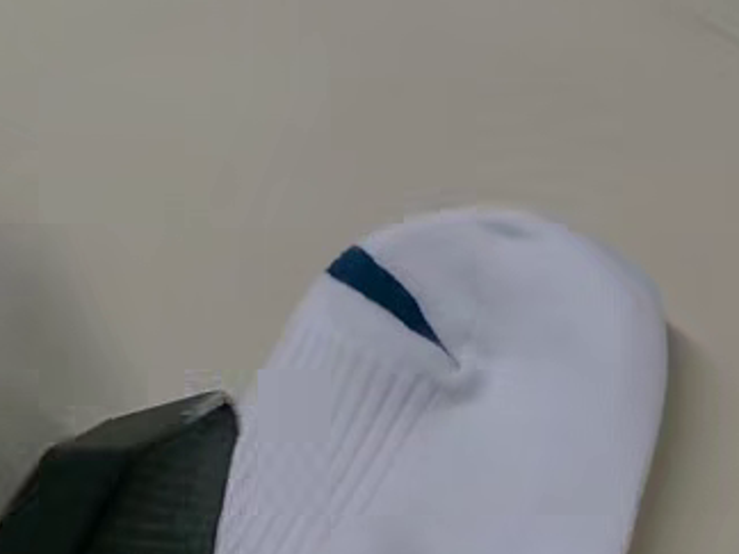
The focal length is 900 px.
the spot at pixel x=619, y=283 camera distance - 17.0 centimetres
farthest of the spot at pixel x=559, y=416 and the spot at pixel x=26, y=274 - the spot at pixel x=26, y=274
the spot at pixel x=407, y=404 depth value - 16.8 centimetres
the spot at pixel x=635, y=292 distance from lens - 17.0 centimetres
lens-to-spot at pixel x=601, y=479 distance - 14.8 centimetres
real distance the spot at pixel x=559, y=416 to the spot at pixel x=619, y=283 - 3.0 centimetres
